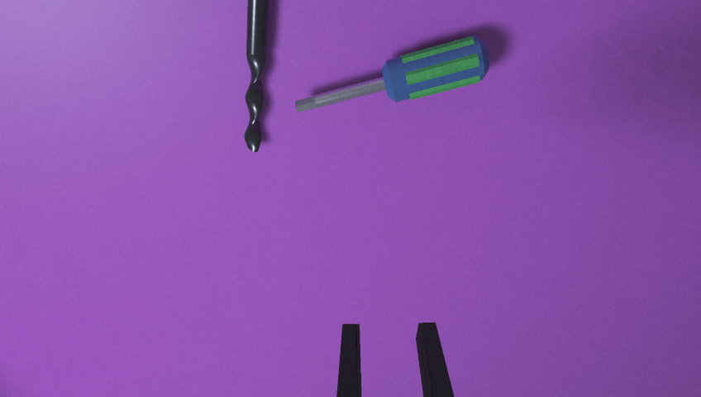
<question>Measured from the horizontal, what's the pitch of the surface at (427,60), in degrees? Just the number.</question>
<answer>53</answer>
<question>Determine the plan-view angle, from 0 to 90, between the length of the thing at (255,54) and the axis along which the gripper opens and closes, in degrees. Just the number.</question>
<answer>78</answer>
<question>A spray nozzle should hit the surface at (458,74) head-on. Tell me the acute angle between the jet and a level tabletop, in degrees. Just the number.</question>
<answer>82</answer>
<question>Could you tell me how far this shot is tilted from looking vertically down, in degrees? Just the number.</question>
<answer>41</answer>
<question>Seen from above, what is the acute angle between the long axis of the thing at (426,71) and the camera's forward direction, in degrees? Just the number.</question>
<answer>75</answer>
